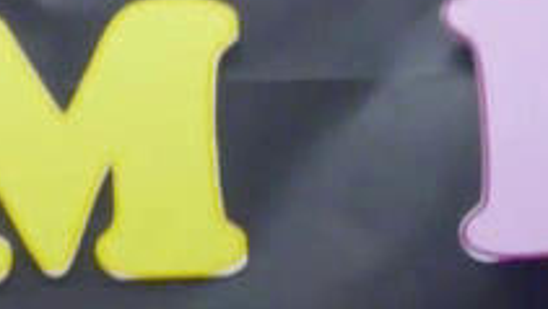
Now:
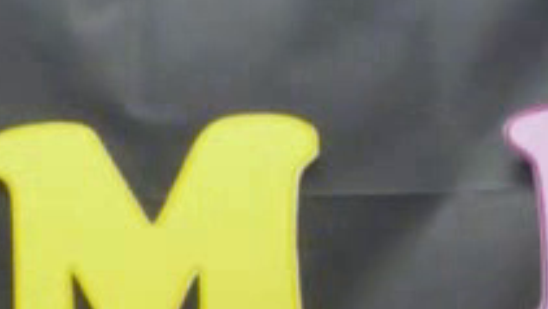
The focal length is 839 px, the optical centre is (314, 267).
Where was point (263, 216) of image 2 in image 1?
[179, 103]
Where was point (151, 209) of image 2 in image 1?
[62, 98]
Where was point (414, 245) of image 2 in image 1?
[343, 134]
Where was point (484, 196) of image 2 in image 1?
[420, 82]
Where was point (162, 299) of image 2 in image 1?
[75, 194]
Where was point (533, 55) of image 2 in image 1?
out of view
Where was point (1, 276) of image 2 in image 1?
out of view
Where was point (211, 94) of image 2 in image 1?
out of view
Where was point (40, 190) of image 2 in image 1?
out of view
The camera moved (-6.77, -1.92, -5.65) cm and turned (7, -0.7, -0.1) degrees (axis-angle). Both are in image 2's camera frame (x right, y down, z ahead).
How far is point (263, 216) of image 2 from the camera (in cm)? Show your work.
Same point in image 1: (179, 103)
Lens distortion: too large to triangulate
Depth ~ 85.4 cm
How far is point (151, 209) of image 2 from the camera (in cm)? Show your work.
Same point in image 1: (62, 98)
Lens distortion: too large to triangulate
Depth ~ 84.5 cm
